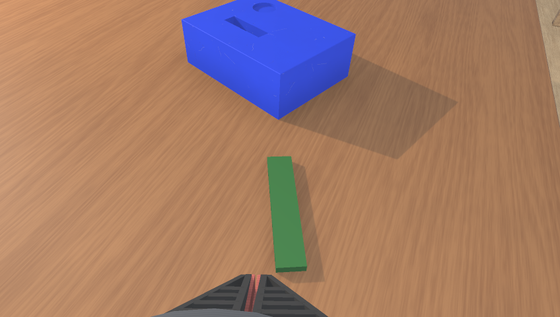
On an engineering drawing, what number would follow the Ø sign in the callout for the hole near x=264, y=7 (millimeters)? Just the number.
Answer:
27
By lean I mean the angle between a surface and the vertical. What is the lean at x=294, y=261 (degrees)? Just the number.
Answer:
90
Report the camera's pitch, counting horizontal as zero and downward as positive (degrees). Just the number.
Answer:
45
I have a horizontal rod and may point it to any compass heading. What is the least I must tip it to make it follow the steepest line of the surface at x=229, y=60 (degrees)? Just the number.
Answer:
90
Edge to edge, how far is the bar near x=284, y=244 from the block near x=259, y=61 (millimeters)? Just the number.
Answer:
57
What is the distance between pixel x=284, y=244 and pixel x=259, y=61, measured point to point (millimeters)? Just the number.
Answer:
172
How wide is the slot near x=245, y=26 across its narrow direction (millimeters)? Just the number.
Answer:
14
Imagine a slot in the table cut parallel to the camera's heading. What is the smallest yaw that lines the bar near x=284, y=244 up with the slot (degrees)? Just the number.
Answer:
7
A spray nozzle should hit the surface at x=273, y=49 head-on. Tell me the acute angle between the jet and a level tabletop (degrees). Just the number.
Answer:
90
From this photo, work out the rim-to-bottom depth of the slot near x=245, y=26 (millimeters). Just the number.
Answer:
10
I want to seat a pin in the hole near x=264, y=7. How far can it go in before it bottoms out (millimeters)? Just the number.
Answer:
3
